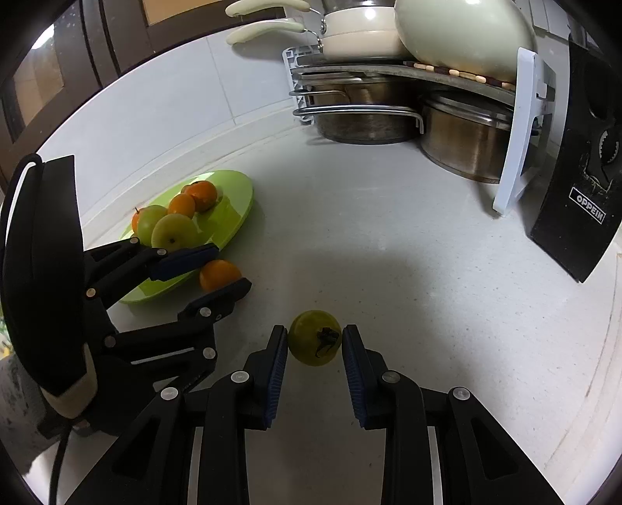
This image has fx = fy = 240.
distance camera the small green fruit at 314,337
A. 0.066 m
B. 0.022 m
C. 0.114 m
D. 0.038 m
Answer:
C.
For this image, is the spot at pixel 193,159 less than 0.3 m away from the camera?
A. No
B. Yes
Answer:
A.
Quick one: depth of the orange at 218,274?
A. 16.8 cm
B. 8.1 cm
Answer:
A.
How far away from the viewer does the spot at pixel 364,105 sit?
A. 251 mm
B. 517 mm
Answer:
A.
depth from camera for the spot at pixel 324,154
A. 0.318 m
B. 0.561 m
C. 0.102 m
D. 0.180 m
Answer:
A.
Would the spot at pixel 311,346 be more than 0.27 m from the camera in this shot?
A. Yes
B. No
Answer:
B.
